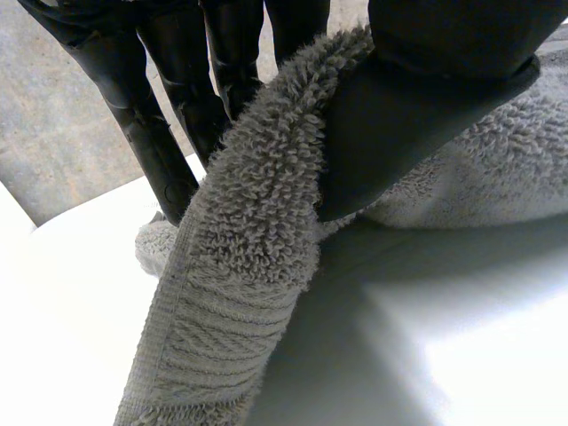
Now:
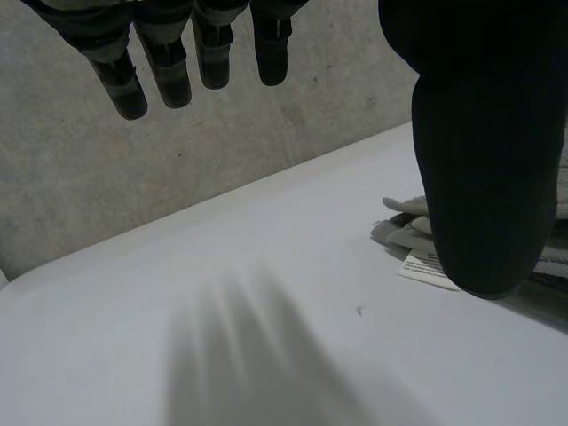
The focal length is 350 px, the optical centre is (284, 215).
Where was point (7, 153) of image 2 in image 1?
[18, 100]
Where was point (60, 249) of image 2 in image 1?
[81, 195]
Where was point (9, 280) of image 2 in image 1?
[37, 225]
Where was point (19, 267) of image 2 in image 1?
[45, 213]
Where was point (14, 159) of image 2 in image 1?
[26, 105]
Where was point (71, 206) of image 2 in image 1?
[87, 152]
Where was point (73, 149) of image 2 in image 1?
[82, 93]
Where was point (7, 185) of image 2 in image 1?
[23, 132]
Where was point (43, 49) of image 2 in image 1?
out of view
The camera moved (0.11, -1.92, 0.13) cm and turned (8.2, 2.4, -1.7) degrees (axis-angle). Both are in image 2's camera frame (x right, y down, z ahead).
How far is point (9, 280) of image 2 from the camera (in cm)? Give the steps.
Same point in image 1: (37, 225)
Lens distortion: small
With the camera's turn undone = (37, 225) rotated by (-8.2, -2.4, 1.7) degrees = (10, 269)
Shift in y = 269 - 280 = -11 px
Pixels from centre = 269 - 215 = 54 px
Depth = (focal length · move down - pixels from centre · move ahead) / shift = (350 · (-1.92) - 54 · 0.13) / (-11) = (-672 - 7.02) / (-11) = -679.02 / (-11) = 61.7 cm
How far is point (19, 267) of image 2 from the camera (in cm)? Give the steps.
Same point in image 1: (45, 213)
Lens distortion: small
With the camera's turn undone = (45, 213) rotated by (-8.2, -2.4, 1.7) degrees = (20, 256)
Shift in y = 256 - 267 = -11 px
Pixels from centre = 256 - 215 = 41 px
Depth = (focal length · move down - pixels from centre · move ahead) / shift = (350 · (-1.92) - 41 · 0.13) / (-11) = (-672 - 5.33) / (-11) = -677.33 / (-11) = 61.6 cm
